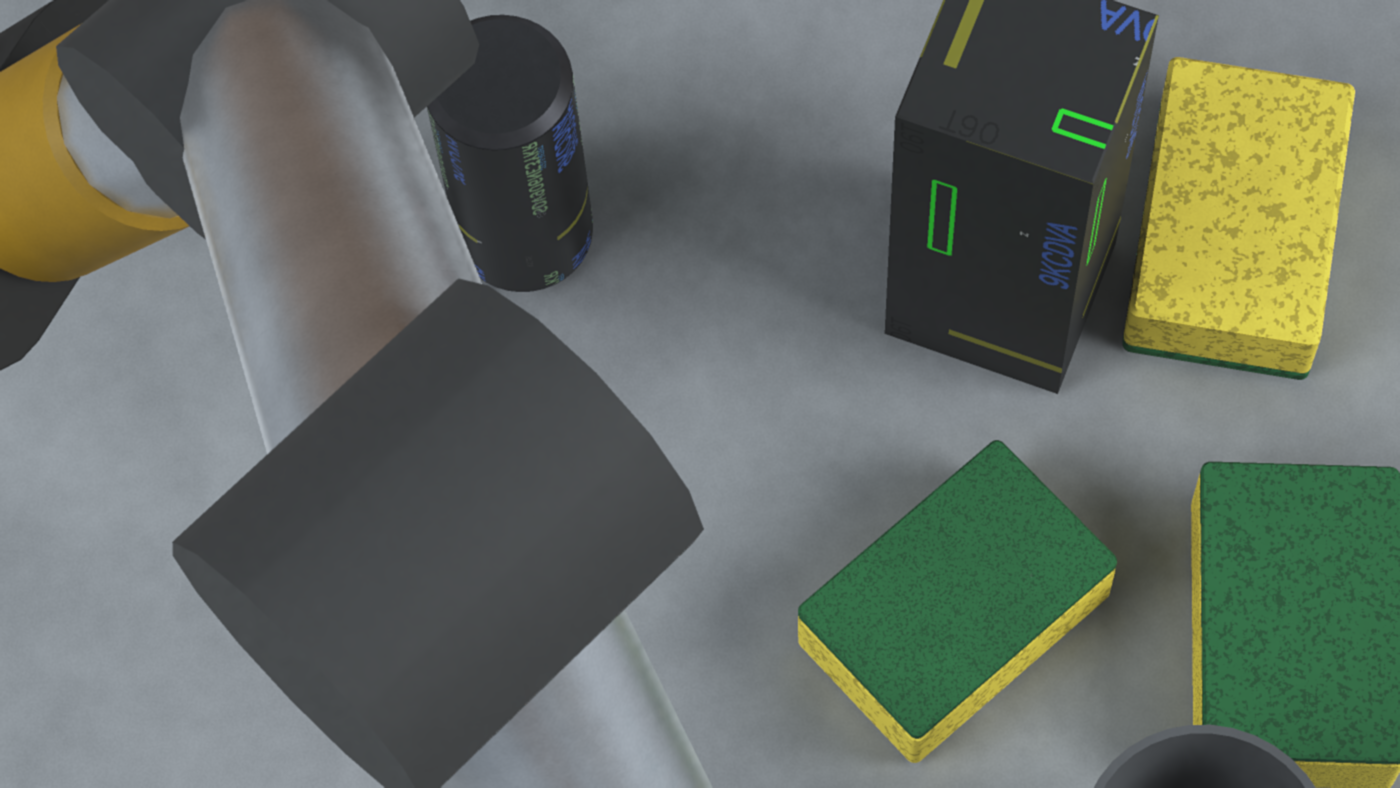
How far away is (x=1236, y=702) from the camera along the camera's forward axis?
50.32 inches

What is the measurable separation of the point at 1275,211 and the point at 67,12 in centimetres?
47.5

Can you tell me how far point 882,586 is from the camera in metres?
1.300

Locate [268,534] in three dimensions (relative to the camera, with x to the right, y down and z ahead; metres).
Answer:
(-0.089, 0.029, 0.742)

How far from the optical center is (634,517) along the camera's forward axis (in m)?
0.757

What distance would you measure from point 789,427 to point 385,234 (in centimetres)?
54.1

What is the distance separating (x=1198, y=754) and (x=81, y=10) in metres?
0.443

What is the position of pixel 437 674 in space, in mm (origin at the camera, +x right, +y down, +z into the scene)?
(-54, 57, 741)

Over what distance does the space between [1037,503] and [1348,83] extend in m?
0.231

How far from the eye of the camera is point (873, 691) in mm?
1286

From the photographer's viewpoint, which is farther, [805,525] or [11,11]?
[11,11]

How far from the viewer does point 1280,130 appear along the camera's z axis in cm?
136.3

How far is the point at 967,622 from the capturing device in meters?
1.294

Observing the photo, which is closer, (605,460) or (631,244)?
(605,460)

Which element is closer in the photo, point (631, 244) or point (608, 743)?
point (608, 743)

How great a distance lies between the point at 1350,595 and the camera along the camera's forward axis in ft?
4.238

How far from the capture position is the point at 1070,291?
1.276 metres
